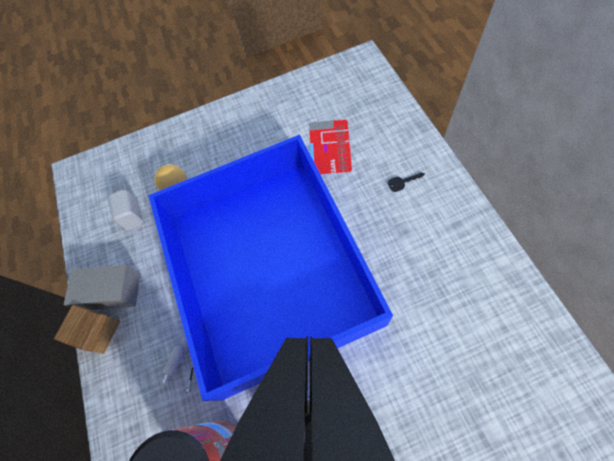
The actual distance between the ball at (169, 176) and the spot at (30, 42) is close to 207.3 centimetres.
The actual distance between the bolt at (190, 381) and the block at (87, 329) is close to 12.2 centimetres.
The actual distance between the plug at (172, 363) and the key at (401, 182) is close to 34.0 centimetres.
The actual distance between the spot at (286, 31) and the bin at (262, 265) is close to 151.8 centimetres.
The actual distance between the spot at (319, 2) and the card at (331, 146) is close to 138.4 centimetres.
